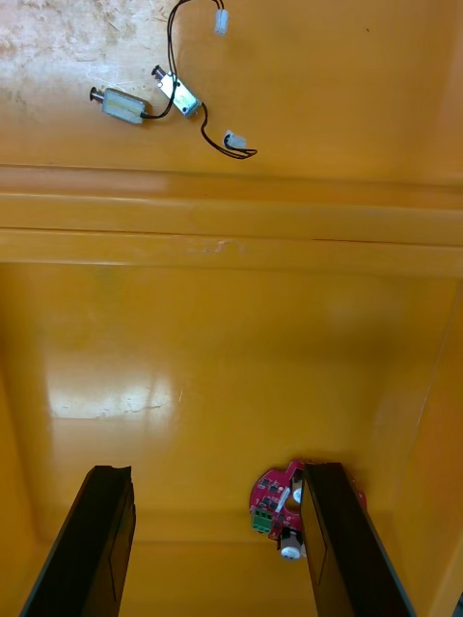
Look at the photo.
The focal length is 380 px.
pixel (193, 489) camera depth ... 30.3cm.
farther target (the circuit board near (273, 498), pixel (405, 47)) ... The circuit board near (273, 498).
pixel (436, 71) depth estimate ... 19.3cm.
distance from camera to pixel (232, 577) ... 30.7cm.
